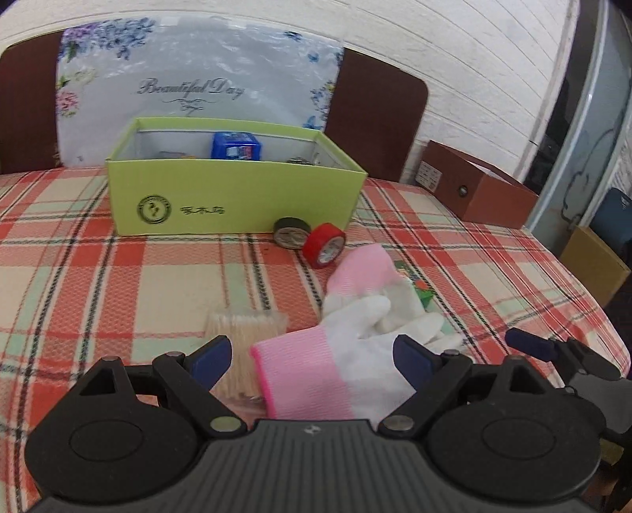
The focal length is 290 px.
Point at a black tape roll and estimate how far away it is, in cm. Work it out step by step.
Location: (292, 233)
Endpoints: (282, 247), (297, 218)
Apparent size = √((297 - 282)² + (247 - 218)²) = 33 px
True size ≈ 3.5 cm
Depth = focal length × true size / apparent size = 290 × 3.5 / 33 = 30.8 cm
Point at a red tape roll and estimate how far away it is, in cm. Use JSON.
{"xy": [325, 244], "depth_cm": 28.7}
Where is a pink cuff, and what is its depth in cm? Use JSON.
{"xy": [316, 375], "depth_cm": 18.4}
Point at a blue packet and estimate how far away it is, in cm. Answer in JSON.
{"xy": [236, 146], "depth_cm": 33.7}
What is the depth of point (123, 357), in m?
0.173
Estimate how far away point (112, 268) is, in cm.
23.2
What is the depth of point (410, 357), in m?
0.116
